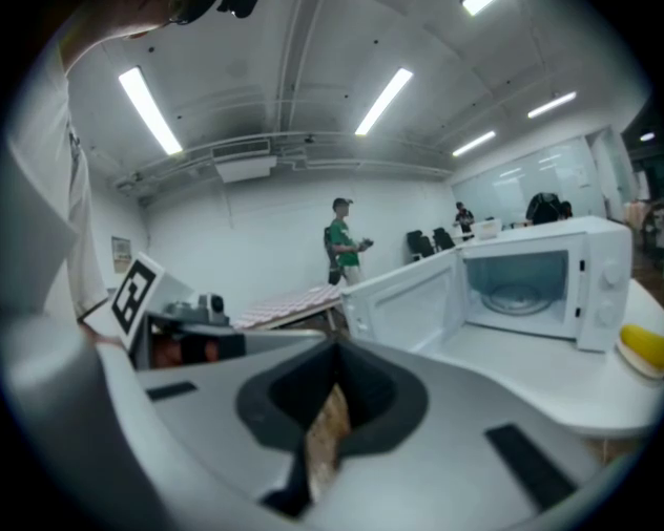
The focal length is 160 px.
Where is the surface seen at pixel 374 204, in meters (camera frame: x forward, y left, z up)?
(3.470, -0.992, 1.438)

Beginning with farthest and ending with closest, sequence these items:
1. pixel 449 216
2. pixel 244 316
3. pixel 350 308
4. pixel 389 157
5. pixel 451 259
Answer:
pixel 449 216
pixel 389 157
pixel 244 316
pixel 451 259
pixel 350 308

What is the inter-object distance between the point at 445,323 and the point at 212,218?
11.377ft

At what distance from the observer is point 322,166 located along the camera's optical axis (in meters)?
2.72

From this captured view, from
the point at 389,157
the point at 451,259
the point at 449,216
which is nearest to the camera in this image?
the point at 451,259

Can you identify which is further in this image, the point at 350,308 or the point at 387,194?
the point at 387,194

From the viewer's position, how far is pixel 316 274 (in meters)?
3.03

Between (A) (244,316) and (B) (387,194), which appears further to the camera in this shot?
(B) (387,194)

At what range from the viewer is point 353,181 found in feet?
11.00

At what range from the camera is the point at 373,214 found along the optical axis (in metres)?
3.44

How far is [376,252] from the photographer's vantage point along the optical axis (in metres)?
3.42

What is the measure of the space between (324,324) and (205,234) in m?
2.71

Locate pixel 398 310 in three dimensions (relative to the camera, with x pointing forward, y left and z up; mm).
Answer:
(319, -143, -97)

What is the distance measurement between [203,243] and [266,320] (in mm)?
2431

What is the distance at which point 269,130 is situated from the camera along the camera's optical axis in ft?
6.62

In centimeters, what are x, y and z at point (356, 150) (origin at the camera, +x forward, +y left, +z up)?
(313.1, -55.8, 266.1)

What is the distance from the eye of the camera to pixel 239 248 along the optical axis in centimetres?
263.4

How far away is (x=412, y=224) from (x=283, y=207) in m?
3.17

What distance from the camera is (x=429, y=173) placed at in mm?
4003

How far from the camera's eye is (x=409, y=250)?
12.090ft

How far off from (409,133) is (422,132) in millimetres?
436

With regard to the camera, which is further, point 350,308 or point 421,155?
point 421,155

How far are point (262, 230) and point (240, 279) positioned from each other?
987 mm
